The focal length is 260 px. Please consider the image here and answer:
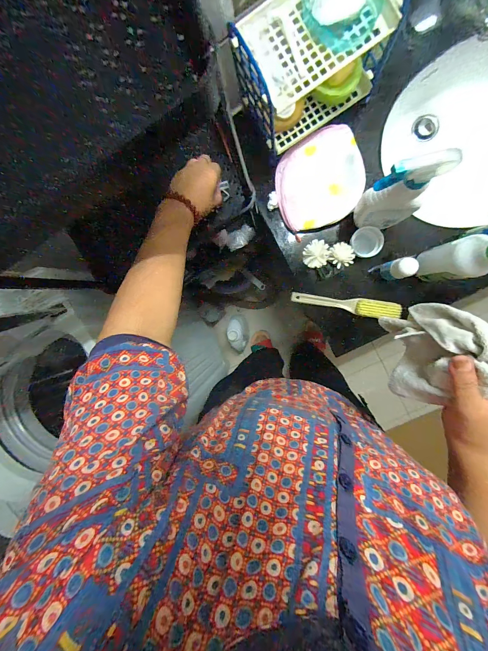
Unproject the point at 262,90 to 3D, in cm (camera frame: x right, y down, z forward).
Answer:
(2.8, -35.5, 39.6)

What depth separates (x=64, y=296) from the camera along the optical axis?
55.5 cm

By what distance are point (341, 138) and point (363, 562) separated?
65.3cm

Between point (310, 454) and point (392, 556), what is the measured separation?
3.46 inches

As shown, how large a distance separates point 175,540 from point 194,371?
79.4cm

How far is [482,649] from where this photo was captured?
0.520ft

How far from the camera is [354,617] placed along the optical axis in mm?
154

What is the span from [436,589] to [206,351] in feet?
3.733

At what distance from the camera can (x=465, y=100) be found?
23.93 inches

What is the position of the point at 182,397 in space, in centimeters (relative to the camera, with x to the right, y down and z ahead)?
(-6.7, 7.8, 28.5)

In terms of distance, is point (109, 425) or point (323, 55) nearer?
point (109, 425)

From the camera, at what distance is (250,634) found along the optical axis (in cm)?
14.4

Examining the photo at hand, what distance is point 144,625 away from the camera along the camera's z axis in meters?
0.141

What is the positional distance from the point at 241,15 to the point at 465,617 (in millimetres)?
703

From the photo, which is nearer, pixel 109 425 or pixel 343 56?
pixel 109 425

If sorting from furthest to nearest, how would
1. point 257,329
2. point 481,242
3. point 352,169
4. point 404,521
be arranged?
point 257,329
point 352,169
point 481,242
point 404,521

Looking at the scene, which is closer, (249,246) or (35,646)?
(35,646)

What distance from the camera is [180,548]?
174 mm

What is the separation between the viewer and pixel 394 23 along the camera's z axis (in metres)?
0.384

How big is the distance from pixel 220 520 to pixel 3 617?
121mm

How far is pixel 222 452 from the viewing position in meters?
0.250

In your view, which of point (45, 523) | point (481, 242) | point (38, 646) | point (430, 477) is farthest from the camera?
point (481, 242)

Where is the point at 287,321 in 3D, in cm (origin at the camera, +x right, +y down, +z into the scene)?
(21.8, -2.2, 131.3)
